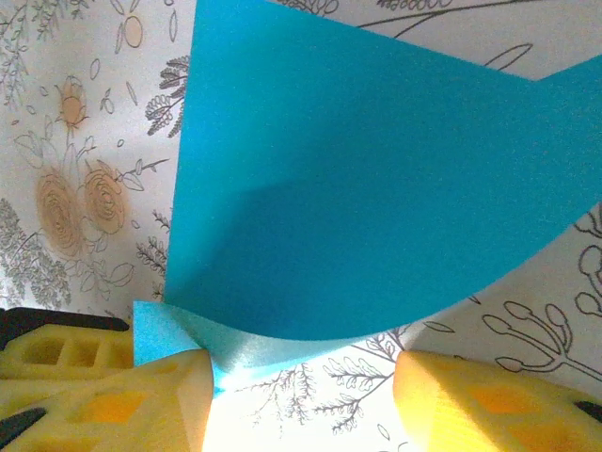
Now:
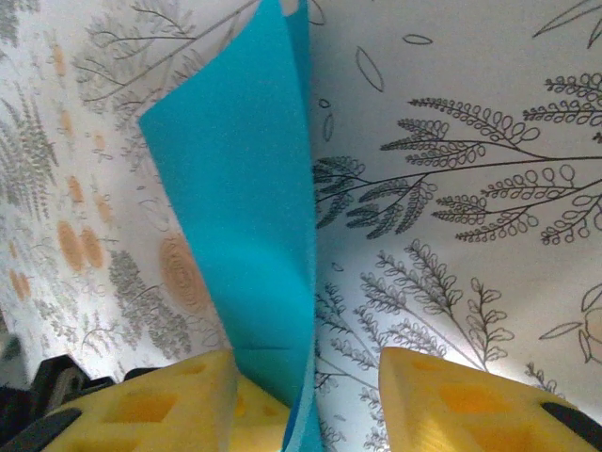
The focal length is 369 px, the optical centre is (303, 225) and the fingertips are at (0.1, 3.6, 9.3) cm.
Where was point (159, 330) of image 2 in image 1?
[41, 284]
